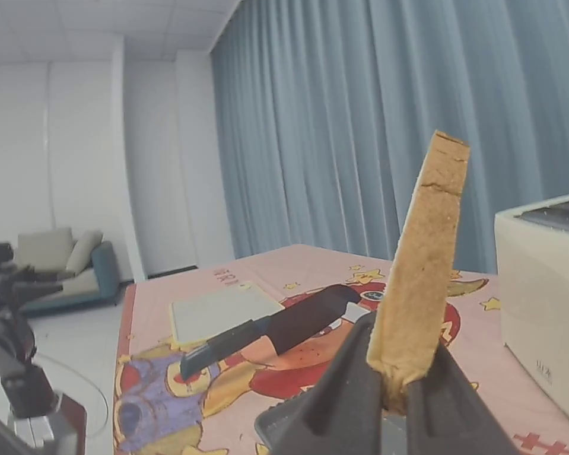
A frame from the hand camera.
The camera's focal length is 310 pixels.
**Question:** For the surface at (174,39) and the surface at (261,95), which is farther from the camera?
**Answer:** surface at (174,39)

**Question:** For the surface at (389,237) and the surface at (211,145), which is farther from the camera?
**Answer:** surface at (211,145)

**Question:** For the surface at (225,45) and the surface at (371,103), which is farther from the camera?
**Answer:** surface at (225,45)

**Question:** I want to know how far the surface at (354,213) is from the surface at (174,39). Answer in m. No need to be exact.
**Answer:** 3.3

